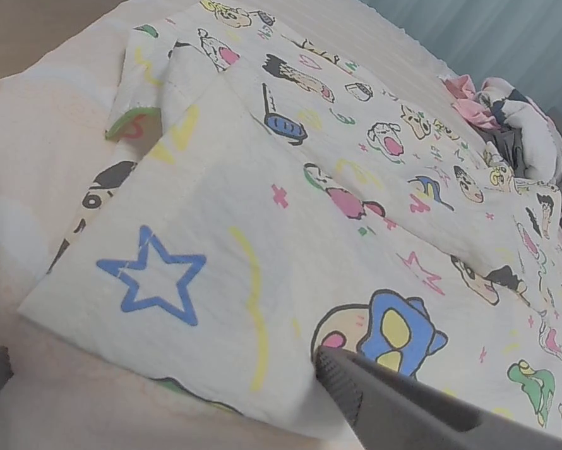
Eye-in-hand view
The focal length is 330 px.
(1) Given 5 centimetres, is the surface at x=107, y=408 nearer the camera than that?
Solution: no
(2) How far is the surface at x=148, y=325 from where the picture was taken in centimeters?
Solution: around 7.5 centimetres
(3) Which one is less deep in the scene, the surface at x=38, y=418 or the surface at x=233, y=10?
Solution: the surface at x=38, y=418
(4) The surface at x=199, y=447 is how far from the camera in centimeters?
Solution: around 7.7 centimetres
